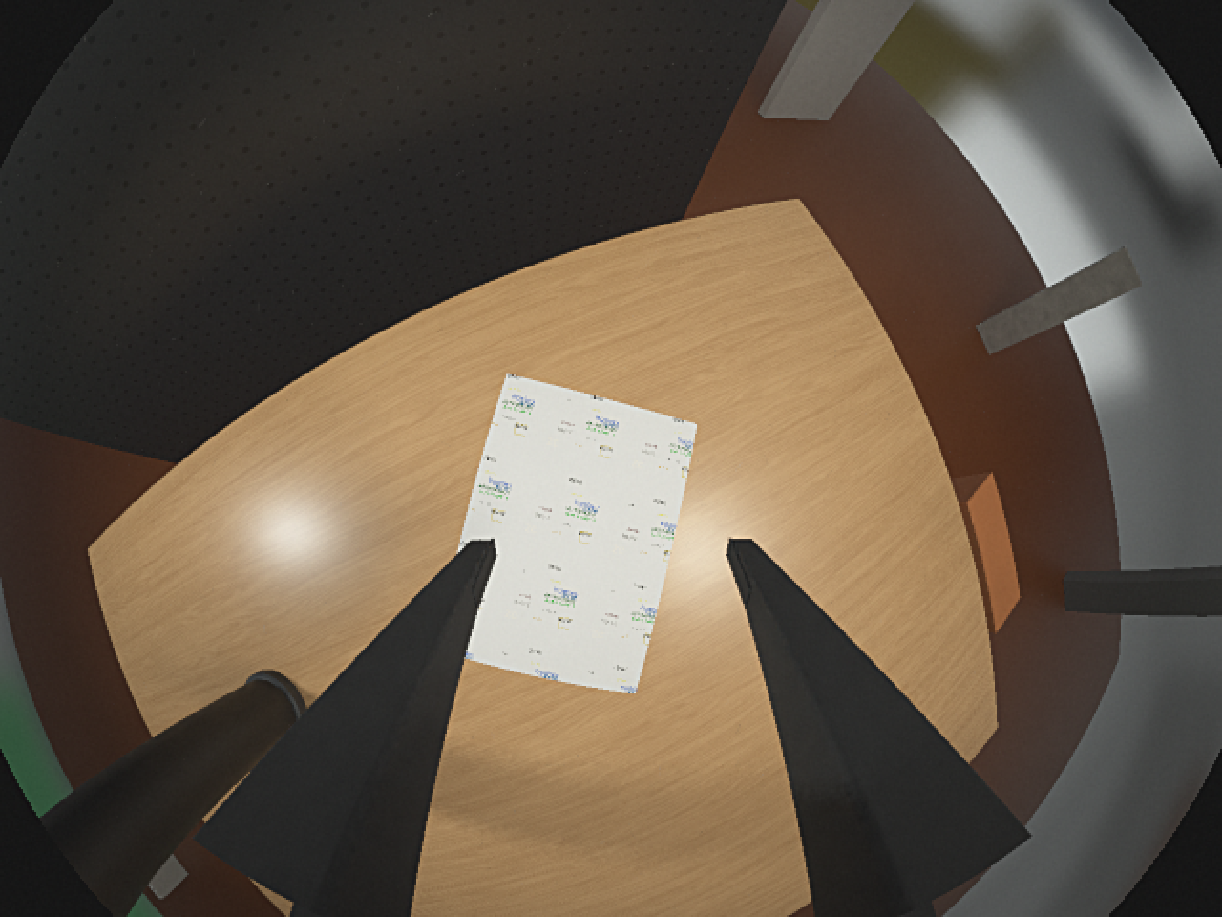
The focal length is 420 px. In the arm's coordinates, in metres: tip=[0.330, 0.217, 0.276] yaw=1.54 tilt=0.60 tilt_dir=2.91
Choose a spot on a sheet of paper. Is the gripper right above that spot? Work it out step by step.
Sheet of paper: at (575, 532)
Going straight down, the gripper lands at: (570, 530)
Offset right in the picture ≈ 0.005 m
Offset up in the picture ≈ -0.002 m
Picture right, in the arm's axes = (cos(yaw), sin(yaw)) = (cos(1.54), sin(1.54)) = (0.031, 1.000)
Picture up, in the arm's axes = (-sin(yaw), cos(yaw)) = (-1.000, 0.031)
Move = offset right · picture right + offset up · picture up = 0.005 · (0.031, 1.000) + (-0.002) · (-1.000, 0.031) = (0.002, 0.005) m
New position = tip + move = (0.330, 0.217) + (0.002, 0.005) = (0.332, 0.222) m
Length of the move = √(0.002² + 0.005²) = 0.005 m
Lined up (within 0.02 m)? 0.005 < 0.02, so yes
